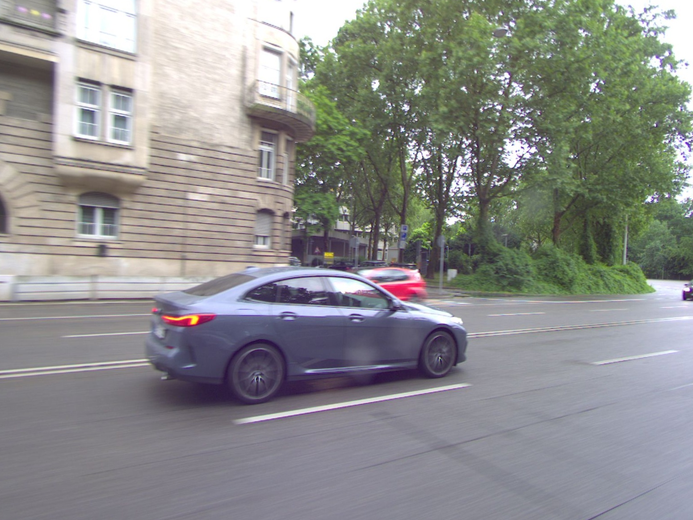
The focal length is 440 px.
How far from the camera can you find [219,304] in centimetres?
471

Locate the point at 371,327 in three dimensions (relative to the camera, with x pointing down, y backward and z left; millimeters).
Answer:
(806, -5496, -300)

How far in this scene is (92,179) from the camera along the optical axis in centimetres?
1593

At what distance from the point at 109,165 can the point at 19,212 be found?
3.40 meters

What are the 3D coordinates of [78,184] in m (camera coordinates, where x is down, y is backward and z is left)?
(-2.67, -15.81, 9.90)

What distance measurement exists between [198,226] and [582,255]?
3794 cm

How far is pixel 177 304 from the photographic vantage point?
14.1 ft

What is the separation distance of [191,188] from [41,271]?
6206 millimetres

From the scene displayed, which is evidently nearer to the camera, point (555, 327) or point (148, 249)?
point (555, 327)

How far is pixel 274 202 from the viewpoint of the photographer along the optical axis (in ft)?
66.7

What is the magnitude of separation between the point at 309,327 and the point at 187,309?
136 centimetres

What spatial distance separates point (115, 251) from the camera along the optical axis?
16660 millimetres

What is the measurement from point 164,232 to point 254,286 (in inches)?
563

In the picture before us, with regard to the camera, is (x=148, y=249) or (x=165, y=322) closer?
(x=165, y=322)

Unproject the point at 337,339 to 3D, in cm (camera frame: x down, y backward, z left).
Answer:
(91, -523, 11)

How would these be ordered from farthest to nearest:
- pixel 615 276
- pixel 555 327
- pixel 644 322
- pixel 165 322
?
pixel 615 276, pixel 644 322, pixel 555 327, pixel 165 322

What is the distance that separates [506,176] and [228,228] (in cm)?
2033

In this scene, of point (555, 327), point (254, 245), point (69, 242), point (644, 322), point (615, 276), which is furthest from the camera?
point (615, 276)

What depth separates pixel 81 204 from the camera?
16.6m

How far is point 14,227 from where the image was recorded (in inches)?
585

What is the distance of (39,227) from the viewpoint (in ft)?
50.0

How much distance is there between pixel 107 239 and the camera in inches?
650

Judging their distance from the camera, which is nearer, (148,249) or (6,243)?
(6,243)
